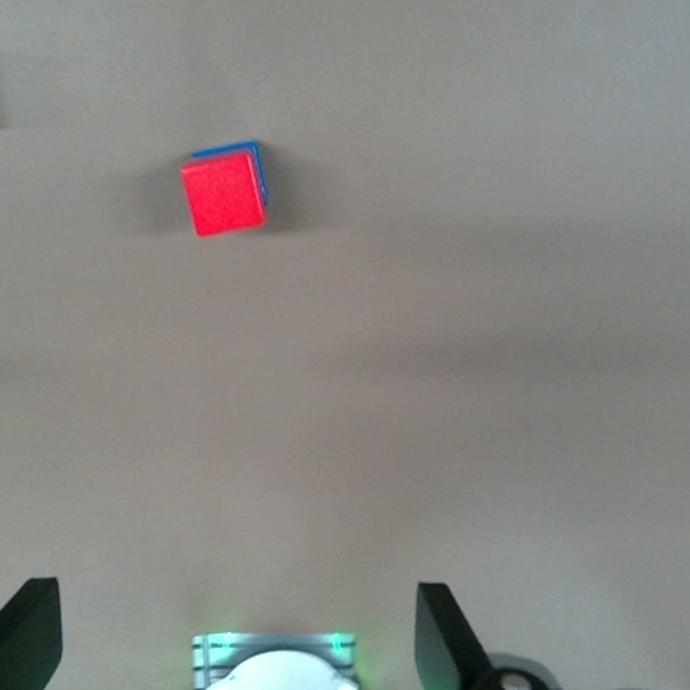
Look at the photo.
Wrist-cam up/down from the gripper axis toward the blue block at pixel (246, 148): up
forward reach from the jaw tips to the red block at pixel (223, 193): 28.5 centimetres
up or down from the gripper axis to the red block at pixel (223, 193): up
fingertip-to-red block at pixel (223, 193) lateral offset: left by 3.0 centimetres
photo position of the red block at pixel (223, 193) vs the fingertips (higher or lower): higher
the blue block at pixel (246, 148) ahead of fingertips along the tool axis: 32.1 centimetres
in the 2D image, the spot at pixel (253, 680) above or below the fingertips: below
